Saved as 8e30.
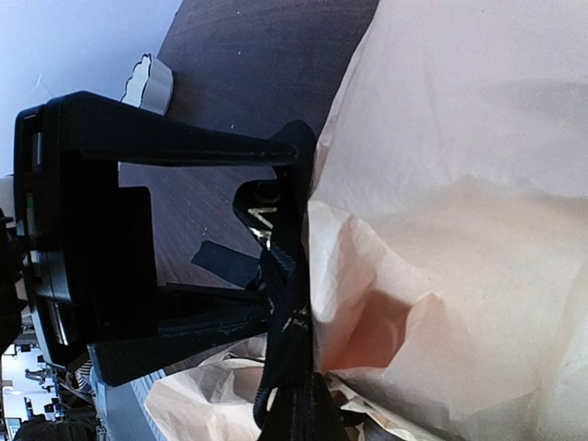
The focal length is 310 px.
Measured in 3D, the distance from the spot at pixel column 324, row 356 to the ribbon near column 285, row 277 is 3.0 cm.
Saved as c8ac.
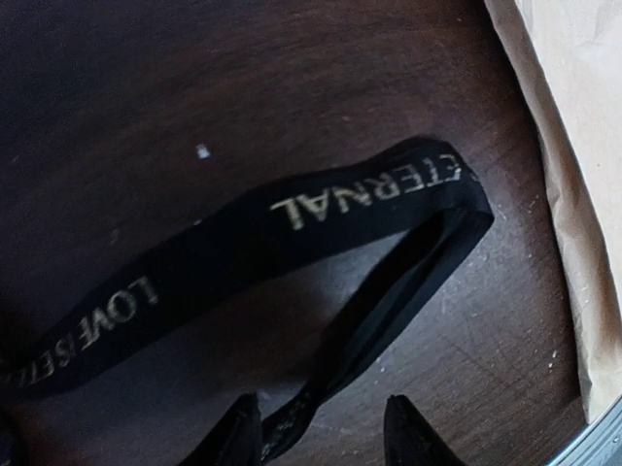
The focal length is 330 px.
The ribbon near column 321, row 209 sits 9.1 cm from the camera.
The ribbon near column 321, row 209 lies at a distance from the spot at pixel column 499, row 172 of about 7.5 cm.
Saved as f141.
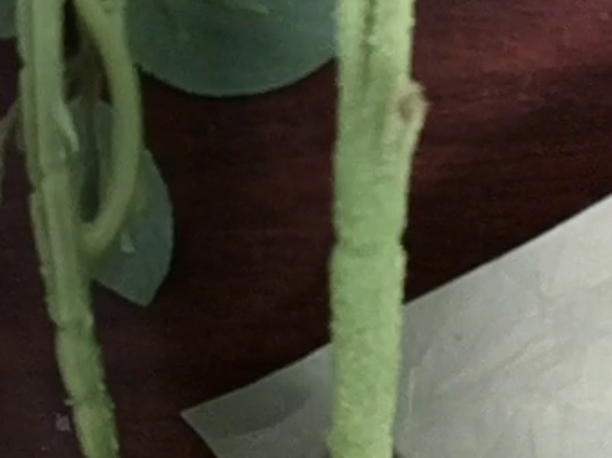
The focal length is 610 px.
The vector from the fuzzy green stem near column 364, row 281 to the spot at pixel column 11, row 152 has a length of 6.2 cm.
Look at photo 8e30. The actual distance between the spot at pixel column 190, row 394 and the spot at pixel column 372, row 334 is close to 9.5 cm.
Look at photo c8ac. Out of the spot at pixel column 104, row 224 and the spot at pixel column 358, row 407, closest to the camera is the spot at pixel column 104, row 224.
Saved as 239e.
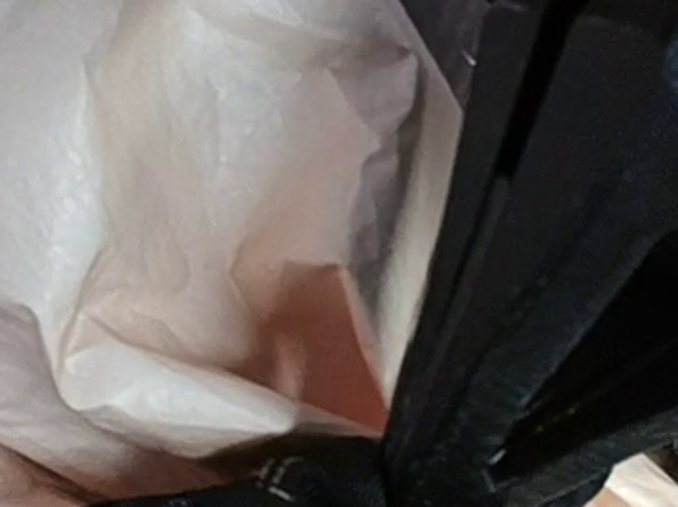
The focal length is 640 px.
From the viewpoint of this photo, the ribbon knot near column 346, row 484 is 9.2 cm away.
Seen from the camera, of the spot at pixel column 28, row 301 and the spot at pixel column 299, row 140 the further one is the spot at pixel column 299, row 140.
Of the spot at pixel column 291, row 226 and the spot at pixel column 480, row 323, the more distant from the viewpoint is the spot at pixel column 291, row 226.
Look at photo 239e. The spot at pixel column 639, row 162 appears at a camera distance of 5.3 cm.
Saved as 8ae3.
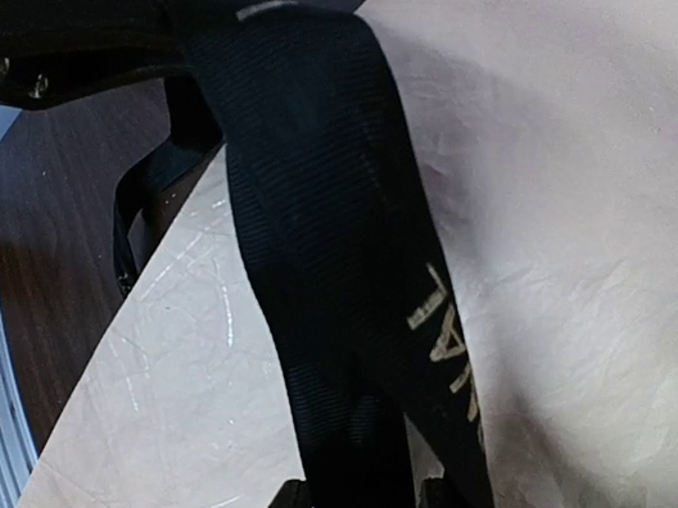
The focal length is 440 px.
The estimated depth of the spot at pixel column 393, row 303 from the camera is 6.7 cm.
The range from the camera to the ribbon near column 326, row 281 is 6.5 cm.
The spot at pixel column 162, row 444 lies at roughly 12.7 cm from the camera.
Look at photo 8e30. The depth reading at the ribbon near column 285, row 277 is 10.3 cm.
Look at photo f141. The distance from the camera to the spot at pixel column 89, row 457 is 7.5 cm.
